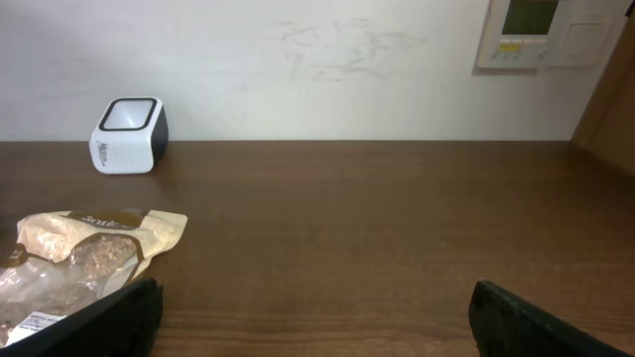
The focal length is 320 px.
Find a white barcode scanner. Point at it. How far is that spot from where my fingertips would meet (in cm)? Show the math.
Where the fingertips would meet: at (313, 295), depth ≈ 9.5 cm
White barcode scanner: at (129, 139), depth ≈ 48.0 cm
Ahead = object depth - fingertip depth = 48.0 - 9.5 = 38.5 cm
Right of the fingertips ≈ -27.8 cm
Down from the fingertips ≈ -9.2 cm
Total distance = √(ahead² + right² + down²) = √(38.5² + (-27.8)² + (-9.2)²) = 48.4 cm
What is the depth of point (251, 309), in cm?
29.1
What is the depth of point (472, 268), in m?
0.342
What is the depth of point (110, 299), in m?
0.075
